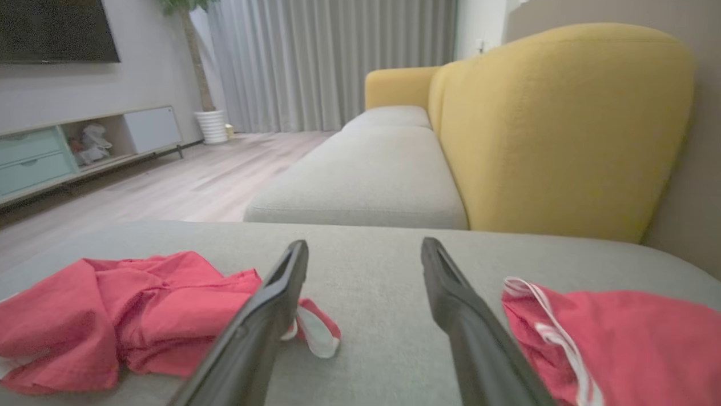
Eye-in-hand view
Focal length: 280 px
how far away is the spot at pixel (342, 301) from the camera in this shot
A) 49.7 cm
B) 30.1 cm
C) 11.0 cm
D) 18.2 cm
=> B
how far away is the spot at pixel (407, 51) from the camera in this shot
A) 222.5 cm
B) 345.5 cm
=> B
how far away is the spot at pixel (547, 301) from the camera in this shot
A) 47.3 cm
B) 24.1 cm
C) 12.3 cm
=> B
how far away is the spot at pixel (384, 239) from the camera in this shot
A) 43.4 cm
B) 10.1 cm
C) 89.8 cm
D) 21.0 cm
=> A
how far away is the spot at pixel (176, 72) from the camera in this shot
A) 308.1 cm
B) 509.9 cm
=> A
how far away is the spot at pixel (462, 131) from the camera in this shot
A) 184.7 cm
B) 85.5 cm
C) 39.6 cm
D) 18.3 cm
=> B
